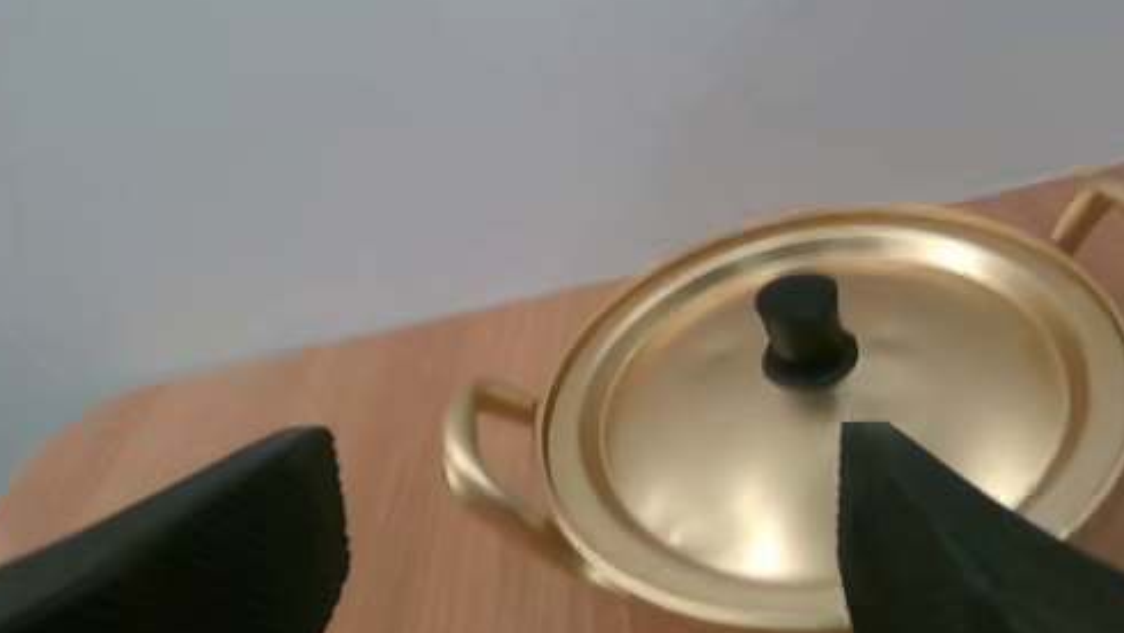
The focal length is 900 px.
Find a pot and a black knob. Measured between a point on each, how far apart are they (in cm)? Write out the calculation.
Pot: at (693, 409), depth ~ 24.7 cm
Black knob: at (810, 347), depth ~ 23.5 cm
Difference in the image plane ~ 3.6 cm
Depth difference = 24.7 - 23.5 = 1.2 cm
Straight-line distance = sqrt(difference in the image plane**2 + depth difference**2) = sqrt(3.6**2 + 1.2**2) = 3.8 cm
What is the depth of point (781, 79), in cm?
40.1
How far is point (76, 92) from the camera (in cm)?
37.9
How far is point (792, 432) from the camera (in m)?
0.228
